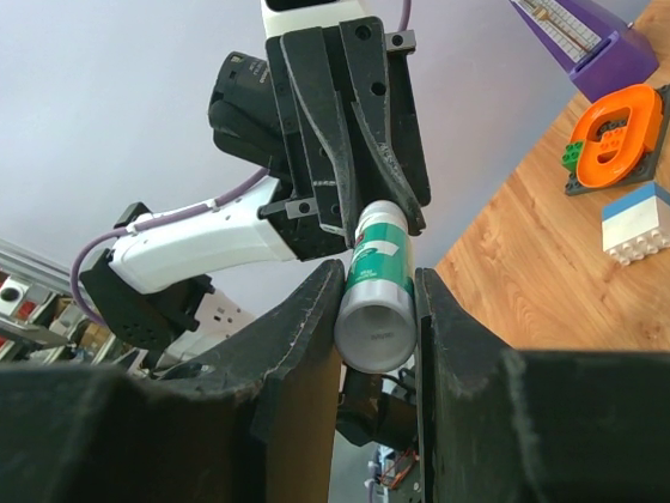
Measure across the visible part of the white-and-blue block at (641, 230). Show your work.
Physical size ≈ 6.4 cm
Edge pixels: (626, 195), (651, 253)
Apparent size = sqrt((651 - 626)^2 + (253 - 195)^2) = 63 px
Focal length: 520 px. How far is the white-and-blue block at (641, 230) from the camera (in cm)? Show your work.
Distance from the camera = focal length * physical size / apparent size = 520 * 6.4 / 63 = 52.8 cm
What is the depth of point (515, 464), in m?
0.035
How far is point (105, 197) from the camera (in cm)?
82.0
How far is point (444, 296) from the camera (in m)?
0.113
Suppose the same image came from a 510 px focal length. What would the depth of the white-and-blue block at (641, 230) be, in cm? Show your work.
Distance from the camera = focal length * physical size / apparent size = 510 * 6.4 / 63 = 51.8 cm
